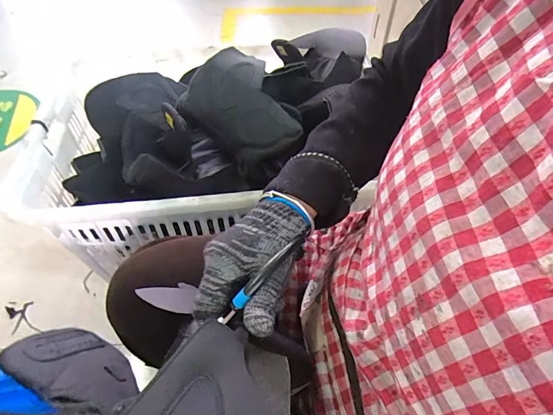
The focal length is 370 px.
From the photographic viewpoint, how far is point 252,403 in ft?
0.82

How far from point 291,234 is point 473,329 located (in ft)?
0.60

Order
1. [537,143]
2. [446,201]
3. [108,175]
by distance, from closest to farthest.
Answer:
1. [537,143]
2. [446,201]
3. [108,175]

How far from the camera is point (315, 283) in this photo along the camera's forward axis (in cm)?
41.4

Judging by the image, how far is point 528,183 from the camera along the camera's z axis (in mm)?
166

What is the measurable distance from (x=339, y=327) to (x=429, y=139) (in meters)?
0.18

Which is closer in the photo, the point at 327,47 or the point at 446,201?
the point at 446,201

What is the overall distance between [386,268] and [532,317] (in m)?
0.10

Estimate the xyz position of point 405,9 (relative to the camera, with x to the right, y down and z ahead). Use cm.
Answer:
(30.2, -46.0, 85.5)

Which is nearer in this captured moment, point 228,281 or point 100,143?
point 228,281

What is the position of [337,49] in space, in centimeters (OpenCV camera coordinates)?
(14.7, -37.6, 88.0)

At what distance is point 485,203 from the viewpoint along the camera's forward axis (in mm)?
181

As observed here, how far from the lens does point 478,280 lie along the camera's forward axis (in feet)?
0.55

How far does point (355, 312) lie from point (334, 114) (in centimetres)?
21.3

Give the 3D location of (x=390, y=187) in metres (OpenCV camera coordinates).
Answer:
(0.076, -0.014, 0.249)

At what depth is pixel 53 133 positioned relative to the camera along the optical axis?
79.8 cm

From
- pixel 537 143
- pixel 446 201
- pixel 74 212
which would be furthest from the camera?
pixel 74 212

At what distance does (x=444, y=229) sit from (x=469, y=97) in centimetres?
7.8

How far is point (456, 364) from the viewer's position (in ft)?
0.58

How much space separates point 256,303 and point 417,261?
13.4 centimetres

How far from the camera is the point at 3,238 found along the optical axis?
1022 millimetres

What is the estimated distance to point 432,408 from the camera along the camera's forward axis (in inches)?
7.76

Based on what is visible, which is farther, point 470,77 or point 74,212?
point 74,212
